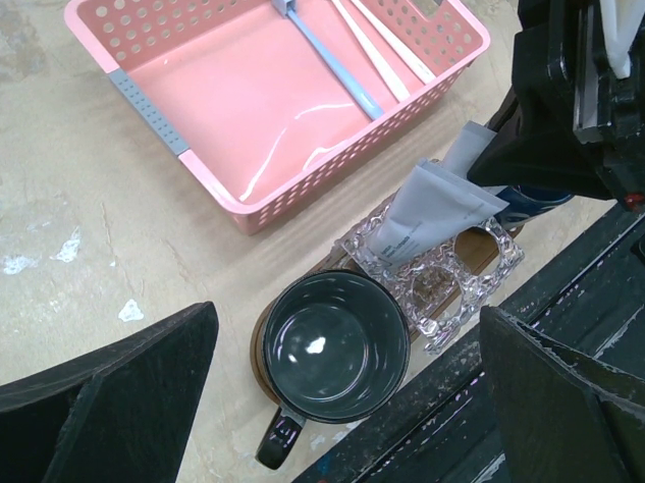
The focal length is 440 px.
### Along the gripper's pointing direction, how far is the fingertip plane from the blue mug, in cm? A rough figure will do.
about 16cm

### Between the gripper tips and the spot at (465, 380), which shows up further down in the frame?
the spot at (465, 380)

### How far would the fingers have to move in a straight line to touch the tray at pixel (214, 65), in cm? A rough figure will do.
about 36cm

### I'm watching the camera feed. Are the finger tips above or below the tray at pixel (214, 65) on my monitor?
below

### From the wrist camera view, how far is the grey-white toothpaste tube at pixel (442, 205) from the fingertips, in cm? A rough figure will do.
about 11cm

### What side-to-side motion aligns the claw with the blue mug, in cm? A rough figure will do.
right: 13cm

